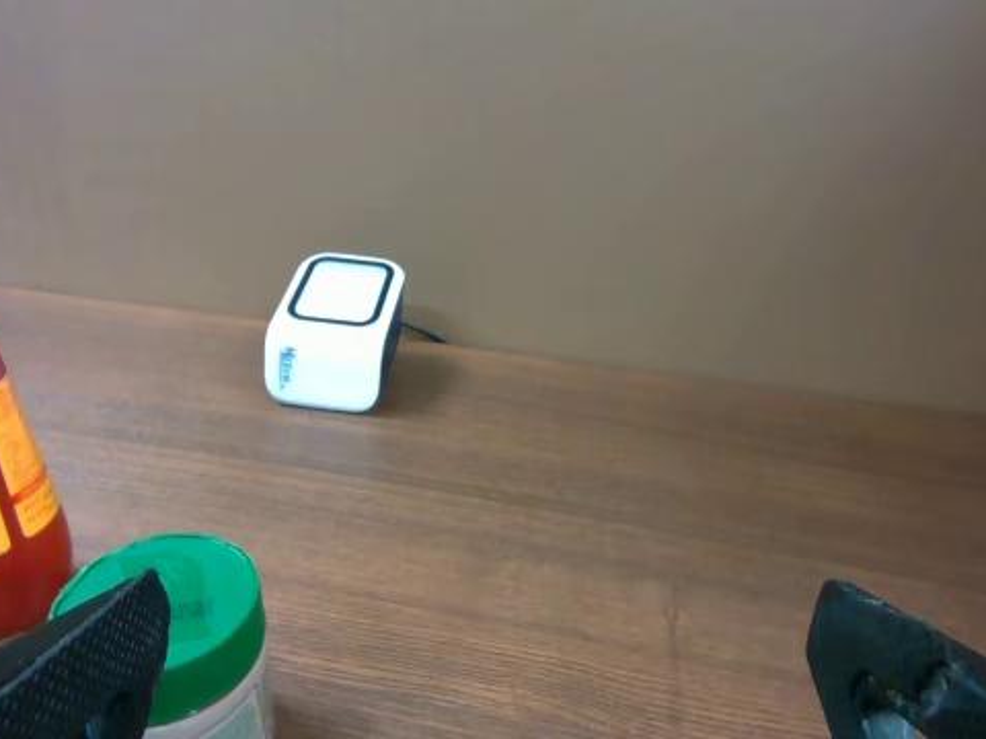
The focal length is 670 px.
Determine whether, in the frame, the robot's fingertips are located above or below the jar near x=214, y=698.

above

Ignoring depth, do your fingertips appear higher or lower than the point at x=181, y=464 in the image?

lower

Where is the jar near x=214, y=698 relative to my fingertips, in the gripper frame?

85 mm to the left, then 106 mm down, then 70 mm forward

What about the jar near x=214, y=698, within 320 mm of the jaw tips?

yep

